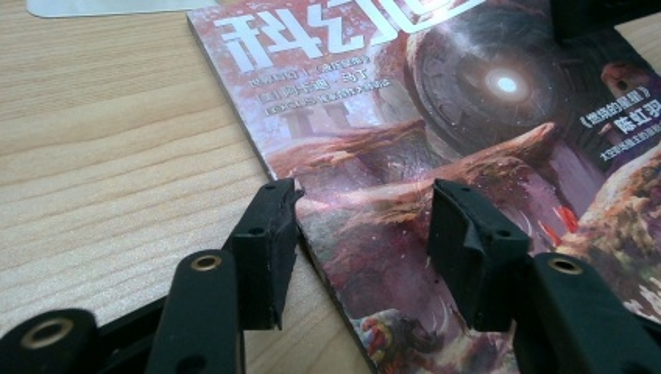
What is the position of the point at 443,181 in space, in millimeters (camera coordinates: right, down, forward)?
(31, -2, 93)

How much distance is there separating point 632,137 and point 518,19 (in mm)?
82

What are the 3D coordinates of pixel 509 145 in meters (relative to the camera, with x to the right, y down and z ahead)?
(0.070, -0.016, 0.131)

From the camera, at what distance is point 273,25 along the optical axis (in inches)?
6.46

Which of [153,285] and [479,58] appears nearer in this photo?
[153,285]

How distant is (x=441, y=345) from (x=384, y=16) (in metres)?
0.155

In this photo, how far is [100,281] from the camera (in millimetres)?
92

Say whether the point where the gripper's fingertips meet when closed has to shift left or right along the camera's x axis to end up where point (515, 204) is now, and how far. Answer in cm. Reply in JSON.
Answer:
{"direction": "right", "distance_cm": 5.0}

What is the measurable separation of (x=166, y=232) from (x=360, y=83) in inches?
3.99

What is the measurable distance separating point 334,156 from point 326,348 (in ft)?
0.219

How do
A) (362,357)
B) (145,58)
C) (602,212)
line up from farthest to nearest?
(145,58) > (602,212) > (362,357)

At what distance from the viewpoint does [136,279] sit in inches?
3.70

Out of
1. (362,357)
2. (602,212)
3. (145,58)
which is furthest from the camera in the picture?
(145,58)

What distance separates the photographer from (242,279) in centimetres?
7.1

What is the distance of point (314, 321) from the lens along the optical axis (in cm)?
9.6

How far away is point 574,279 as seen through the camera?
0.060 m

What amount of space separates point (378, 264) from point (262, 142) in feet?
0.202

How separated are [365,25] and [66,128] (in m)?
0.138

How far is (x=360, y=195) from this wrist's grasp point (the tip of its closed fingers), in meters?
0.007

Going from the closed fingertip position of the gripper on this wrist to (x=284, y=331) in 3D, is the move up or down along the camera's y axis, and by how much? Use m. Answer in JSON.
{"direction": "down", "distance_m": 0.033}

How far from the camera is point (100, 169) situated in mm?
113

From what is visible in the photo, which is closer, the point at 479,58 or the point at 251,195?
the point at 251,195

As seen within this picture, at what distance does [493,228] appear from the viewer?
0.069 m

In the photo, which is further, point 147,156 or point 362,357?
point 147,156

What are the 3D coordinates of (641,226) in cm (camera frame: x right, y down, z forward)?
(10.3, 1.3, 11.0)

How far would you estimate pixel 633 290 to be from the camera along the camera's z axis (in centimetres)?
9.6

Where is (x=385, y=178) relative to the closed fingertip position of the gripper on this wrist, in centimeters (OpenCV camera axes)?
(0.9, -1.0, 0.3)
